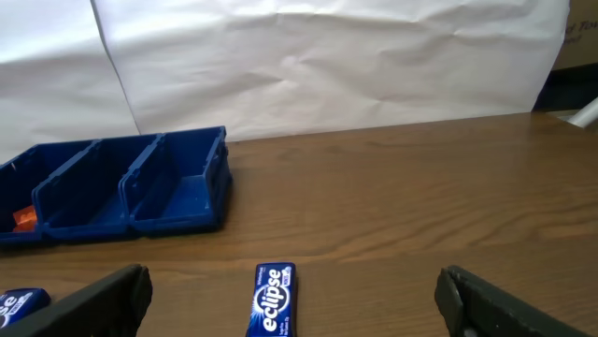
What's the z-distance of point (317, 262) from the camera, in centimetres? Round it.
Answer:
Approx. 33 centimetres
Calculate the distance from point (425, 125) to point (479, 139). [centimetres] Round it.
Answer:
Approx. 11 centimetres
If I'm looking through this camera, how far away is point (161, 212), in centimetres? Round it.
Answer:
Approx. 42 centimetres
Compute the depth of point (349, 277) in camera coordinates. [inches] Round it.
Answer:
Approx. 12 inches
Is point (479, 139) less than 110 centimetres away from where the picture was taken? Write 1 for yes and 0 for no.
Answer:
1
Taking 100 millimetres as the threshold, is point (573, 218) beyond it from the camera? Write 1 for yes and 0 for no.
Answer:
1
